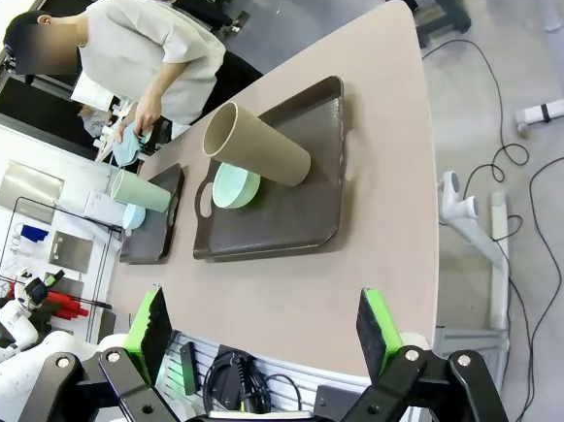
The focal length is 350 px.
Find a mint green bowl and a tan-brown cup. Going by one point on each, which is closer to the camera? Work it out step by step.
Mint green bowl: pixel (235, 186), depth ≈ 62.8 cm
Tan-brown cup: pixel (239, 140), depth ≈ 46.5 cm
Comparison: 46.5 < 62.8
Answer: tan-brown cup
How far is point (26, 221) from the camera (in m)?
3.74
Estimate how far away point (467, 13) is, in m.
1.28
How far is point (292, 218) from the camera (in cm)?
55.8
